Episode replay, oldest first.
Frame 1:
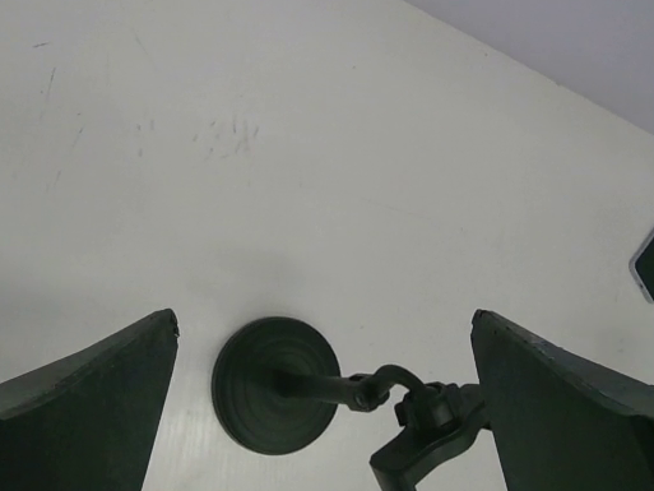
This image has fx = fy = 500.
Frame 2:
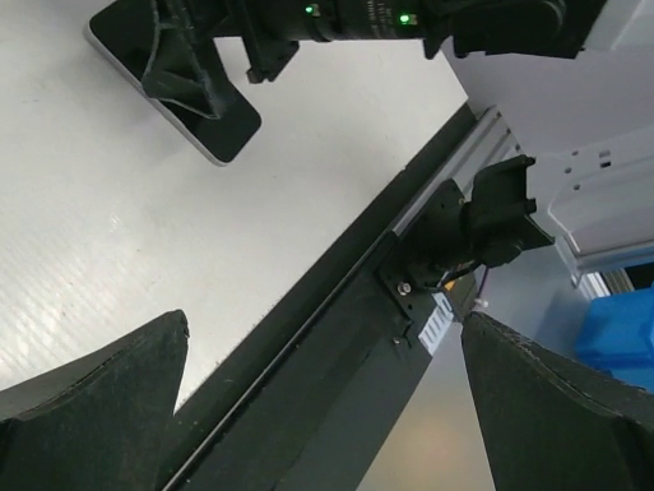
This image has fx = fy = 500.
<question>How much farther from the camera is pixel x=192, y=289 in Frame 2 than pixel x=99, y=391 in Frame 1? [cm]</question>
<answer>28.0 cm</answer>
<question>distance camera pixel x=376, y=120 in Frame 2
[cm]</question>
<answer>56.9 cm</answer>
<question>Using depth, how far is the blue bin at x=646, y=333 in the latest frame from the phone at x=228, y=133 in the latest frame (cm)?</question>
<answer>61.1 cm</answer>
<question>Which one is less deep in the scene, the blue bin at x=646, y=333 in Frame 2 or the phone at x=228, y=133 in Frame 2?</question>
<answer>the phone</answer>
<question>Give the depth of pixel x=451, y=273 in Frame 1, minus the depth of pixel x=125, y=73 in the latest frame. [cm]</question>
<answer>15.0 cm</answer>
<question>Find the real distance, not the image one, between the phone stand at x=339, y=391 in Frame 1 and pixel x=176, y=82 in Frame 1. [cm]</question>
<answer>29.6 cm</answer>
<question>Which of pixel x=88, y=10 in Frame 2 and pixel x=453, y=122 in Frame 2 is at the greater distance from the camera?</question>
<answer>pixel x=453, y=122 in Frame 2</answer>
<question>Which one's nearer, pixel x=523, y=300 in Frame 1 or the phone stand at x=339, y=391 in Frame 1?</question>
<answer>the phone stand at x=339, y=391 in Frame 1</answer>
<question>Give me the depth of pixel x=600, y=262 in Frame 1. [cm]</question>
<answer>65.9 cm</answer>
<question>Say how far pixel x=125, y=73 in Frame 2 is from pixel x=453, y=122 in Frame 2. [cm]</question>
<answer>44.4 cm</answer>
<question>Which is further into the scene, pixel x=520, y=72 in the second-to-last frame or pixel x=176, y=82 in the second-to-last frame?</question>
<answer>pixel x=520, y=72 in the second-to-last frame</answer>
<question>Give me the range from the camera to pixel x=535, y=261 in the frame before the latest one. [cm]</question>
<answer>60.0 cm</answer>
